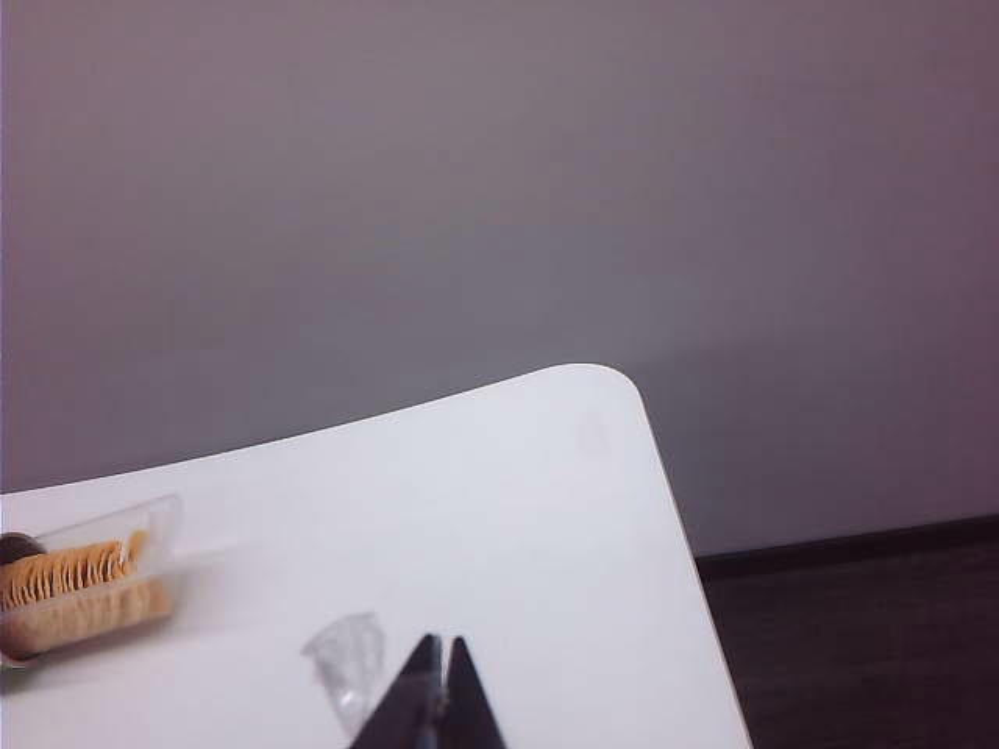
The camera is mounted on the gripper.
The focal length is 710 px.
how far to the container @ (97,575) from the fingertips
352 mm.
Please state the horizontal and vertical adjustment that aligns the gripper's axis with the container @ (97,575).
210 mm to the left, 204 mm down.
